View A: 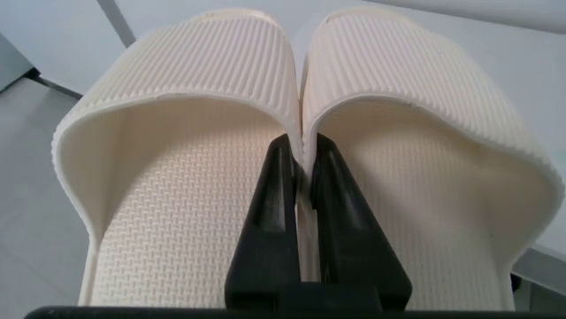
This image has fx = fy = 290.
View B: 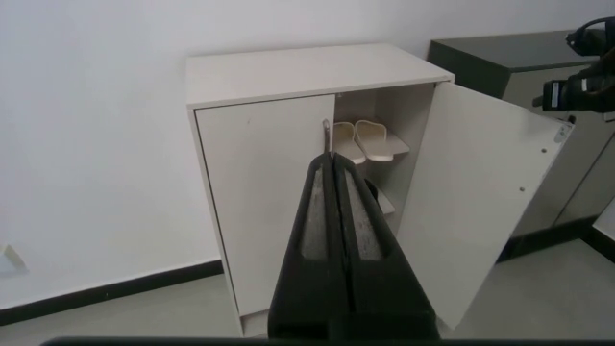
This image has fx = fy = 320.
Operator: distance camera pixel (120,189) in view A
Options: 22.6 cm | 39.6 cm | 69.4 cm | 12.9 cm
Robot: 22.6 cm
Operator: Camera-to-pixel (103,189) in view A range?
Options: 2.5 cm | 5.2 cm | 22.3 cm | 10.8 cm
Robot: 22.3 cm
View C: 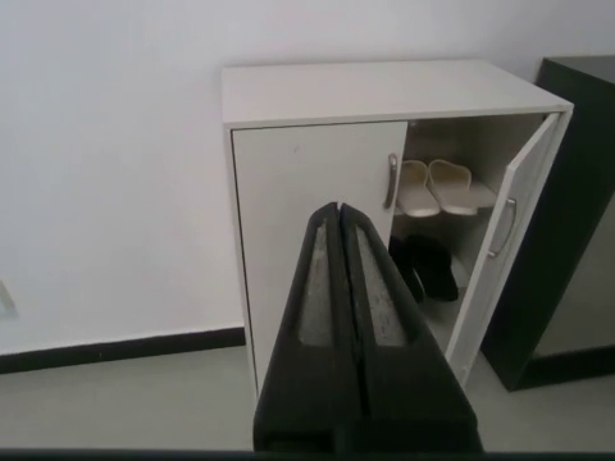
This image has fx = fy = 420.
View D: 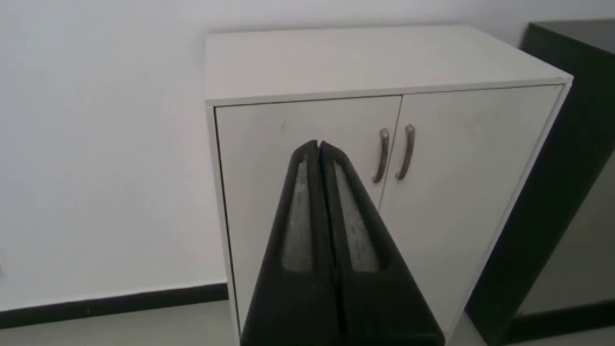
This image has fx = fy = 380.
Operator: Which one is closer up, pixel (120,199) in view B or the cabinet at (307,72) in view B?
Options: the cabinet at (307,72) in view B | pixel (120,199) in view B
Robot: the cabinet at (307,72) in view B
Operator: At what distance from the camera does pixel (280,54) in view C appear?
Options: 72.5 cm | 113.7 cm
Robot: 72.5 cm
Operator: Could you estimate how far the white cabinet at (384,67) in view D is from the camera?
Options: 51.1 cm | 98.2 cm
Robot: 51.1 cm
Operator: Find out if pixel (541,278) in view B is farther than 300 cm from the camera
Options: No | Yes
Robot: No
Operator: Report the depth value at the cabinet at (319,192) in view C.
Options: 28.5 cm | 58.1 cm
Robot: 58.1 cm
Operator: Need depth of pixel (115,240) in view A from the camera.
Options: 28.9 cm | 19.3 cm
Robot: 19.3 cm
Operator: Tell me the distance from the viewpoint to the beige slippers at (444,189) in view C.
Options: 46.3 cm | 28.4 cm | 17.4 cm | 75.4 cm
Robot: 75.4 cm
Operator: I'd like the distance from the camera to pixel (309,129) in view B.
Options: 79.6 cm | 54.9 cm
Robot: 54.9 cm
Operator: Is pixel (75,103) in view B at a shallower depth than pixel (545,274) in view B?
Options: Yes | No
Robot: Yes
